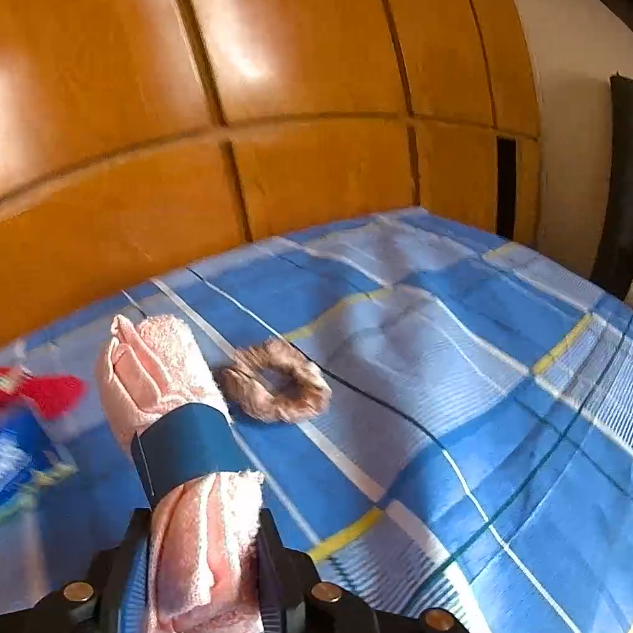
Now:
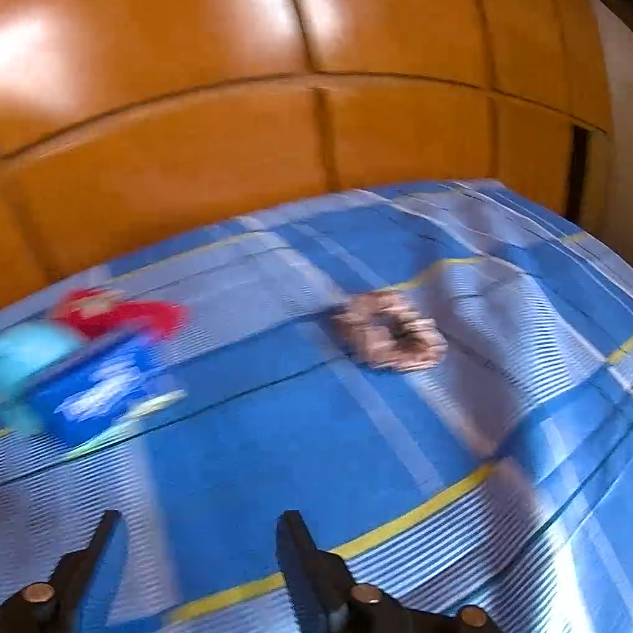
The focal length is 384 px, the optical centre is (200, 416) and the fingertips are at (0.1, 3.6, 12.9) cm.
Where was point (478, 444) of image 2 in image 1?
[366, 490]
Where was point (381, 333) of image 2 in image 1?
[267, 386]
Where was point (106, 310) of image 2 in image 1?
[12, 387]
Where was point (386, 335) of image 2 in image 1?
[271, 387]
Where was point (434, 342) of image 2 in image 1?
[318, 389]
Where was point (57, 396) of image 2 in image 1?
out of view
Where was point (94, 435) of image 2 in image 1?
out of view
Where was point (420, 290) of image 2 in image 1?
[314, 334]
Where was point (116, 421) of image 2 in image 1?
[15, 495]
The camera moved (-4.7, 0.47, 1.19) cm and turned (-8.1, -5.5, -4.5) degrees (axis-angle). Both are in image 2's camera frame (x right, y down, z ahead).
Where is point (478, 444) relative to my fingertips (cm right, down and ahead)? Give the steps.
Match in image 1: (366, 490)
Lens distortion: too large to triangulate
Depth by eye ≈ 15.9 cm
Right of the camera ≈ 14.3 cm
Down from the camera ≈ 1.4 cm
From the fingertips = (right, down, depth) − fingertips = (14.3, 1.4, 15.9) − (0.1, 3.6, 12.9) = (14.2, -2.2, 3.0) cm
If I closed now, would that point be between the fingertips? no
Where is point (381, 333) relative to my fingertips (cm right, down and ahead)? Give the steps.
Match in image 1: (267, 386)
Lens distortion: too large to triangulate
Depth by eye ≈ 21.1 cm
Right of the camera ≈ 11.0 cm
Down from the camera ≈ -5.1 cm
From the fingertips = (right, down, depth) − fingertips = (11.0, -5.1, 21.1) − (0.1, 3.6, 12.9) = (10.9, -8.7, 8.2) cm
If I closed now, would that point be between the fingertips? no
